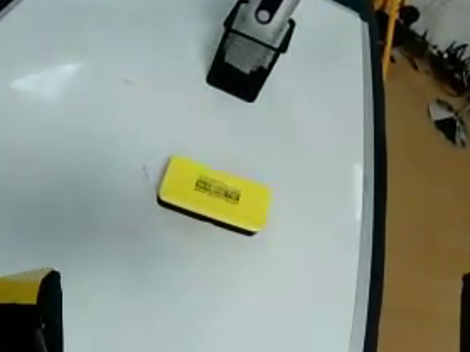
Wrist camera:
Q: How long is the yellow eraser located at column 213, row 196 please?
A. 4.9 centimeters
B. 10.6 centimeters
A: B
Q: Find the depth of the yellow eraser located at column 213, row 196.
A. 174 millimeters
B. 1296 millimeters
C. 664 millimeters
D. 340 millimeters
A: D
